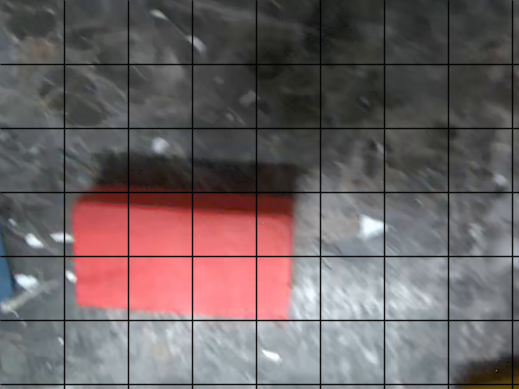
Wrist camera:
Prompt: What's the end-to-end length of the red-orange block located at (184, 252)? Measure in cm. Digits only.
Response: 6.0

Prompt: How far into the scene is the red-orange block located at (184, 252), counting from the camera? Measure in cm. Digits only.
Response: 13.5

